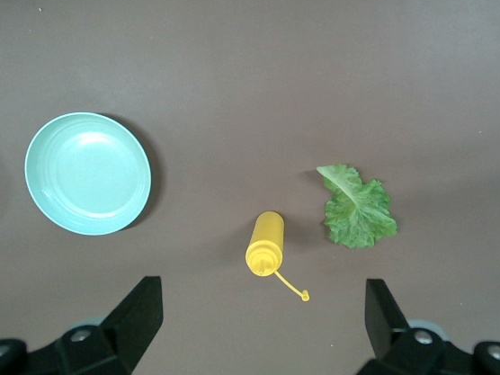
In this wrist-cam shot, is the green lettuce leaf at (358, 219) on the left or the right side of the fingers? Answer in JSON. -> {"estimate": "right"}
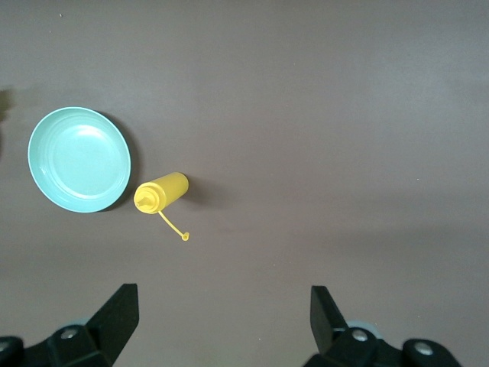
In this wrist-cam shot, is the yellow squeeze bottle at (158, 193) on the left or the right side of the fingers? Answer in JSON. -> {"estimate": "left"}
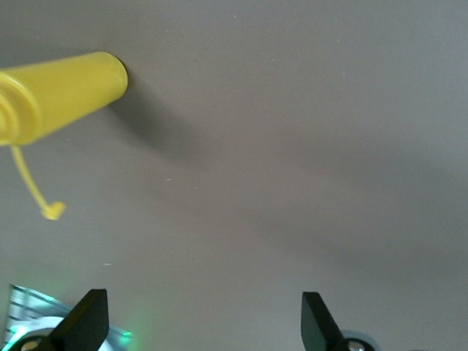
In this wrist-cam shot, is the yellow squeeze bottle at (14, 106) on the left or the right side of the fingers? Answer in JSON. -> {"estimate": "left"}
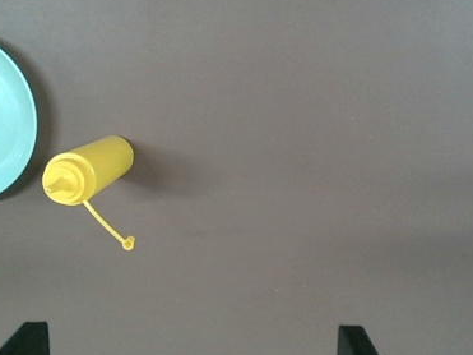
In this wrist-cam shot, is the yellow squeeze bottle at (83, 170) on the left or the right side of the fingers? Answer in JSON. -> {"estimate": "left"}
